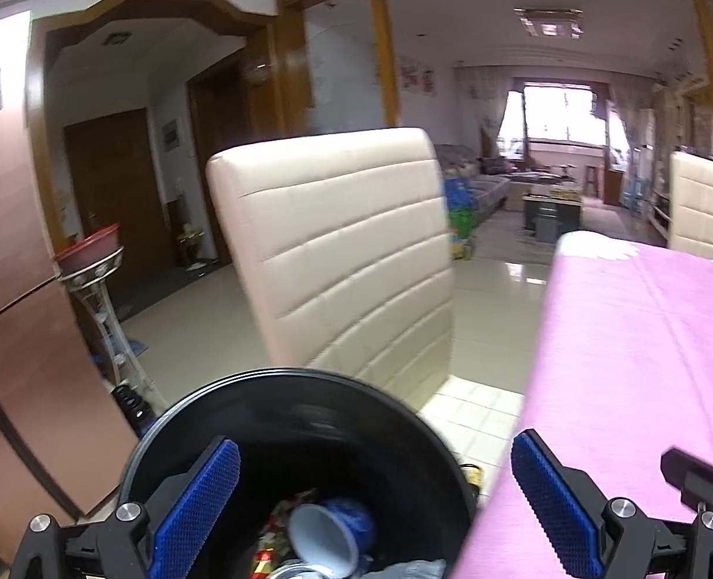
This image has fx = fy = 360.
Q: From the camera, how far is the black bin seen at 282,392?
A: 24 cm
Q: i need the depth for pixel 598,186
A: 447 cm
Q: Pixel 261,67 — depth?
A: 224 cm
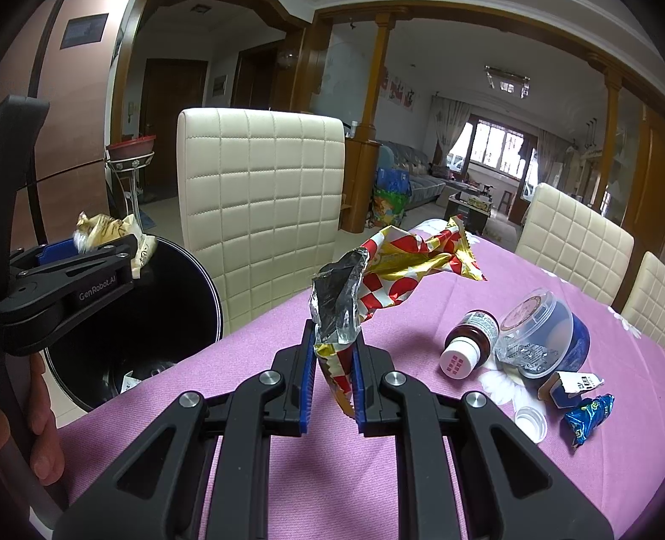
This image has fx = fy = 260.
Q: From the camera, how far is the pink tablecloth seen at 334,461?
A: 13 cm
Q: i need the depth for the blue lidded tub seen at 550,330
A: 18 cm
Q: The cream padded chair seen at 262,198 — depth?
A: 49 cm
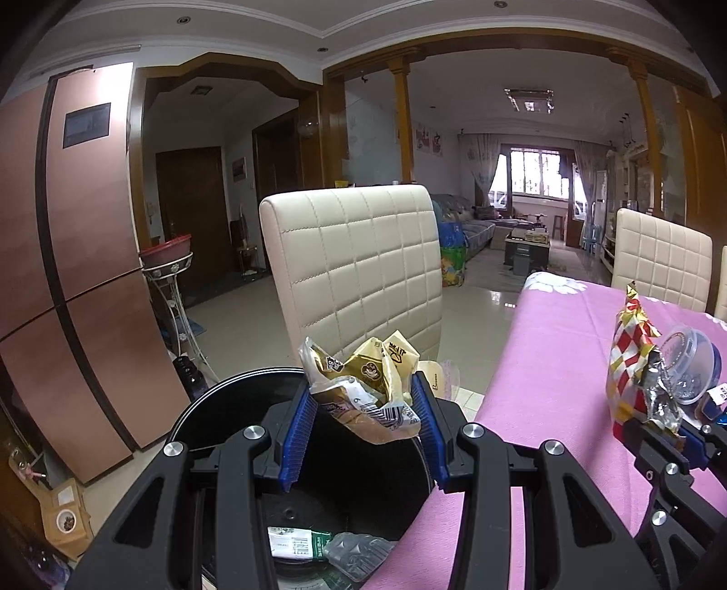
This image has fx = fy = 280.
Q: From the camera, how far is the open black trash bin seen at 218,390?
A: 21 cm
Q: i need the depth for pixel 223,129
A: 312 cm
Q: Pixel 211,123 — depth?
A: 295 cm
